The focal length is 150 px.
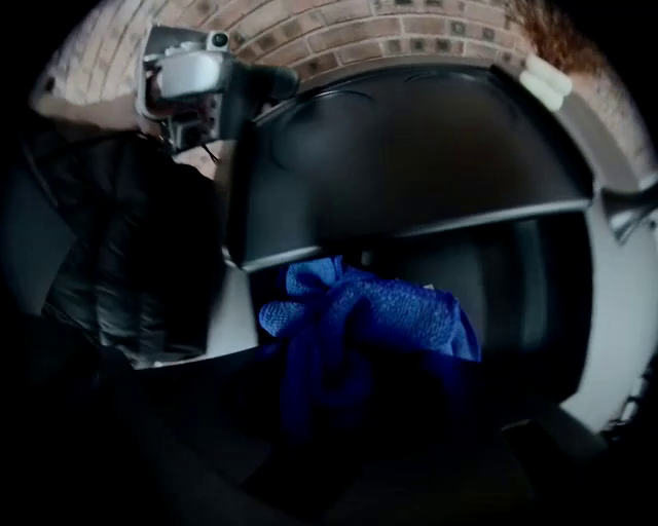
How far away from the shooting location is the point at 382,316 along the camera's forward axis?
81mm

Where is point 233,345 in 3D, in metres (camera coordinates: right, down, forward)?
(-0.138, 0.122, 0.185)

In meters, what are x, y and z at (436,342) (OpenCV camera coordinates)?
(0.054, 0.042, 0.064)

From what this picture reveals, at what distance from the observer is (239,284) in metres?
0.19

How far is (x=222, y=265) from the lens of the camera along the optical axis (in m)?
0.21

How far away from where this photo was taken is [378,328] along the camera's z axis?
0.265 ft

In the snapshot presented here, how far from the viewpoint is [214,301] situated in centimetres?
21.0

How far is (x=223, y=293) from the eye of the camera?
0.663ft

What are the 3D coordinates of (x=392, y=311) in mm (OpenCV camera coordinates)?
(34, 29, 81)

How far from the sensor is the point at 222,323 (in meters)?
0.20

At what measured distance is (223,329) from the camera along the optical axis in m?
0.20

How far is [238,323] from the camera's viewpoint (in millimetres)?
185
